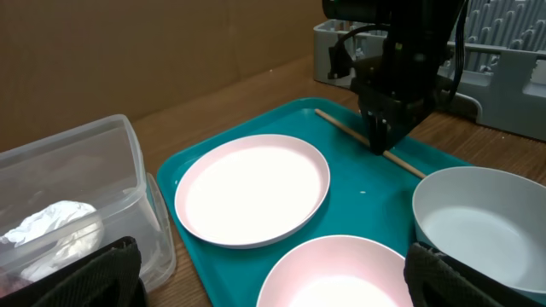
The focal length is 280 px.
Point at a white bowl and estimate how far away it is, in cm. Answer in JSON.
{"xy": [339, 271], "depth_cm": 22.7}
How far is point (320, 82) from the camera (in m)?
0.59
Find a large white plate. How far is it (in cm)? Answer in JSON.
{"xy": [252, 188], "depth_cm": 34.6}
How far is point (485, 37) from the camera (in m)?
0.52
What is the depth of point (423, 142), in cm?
37.9
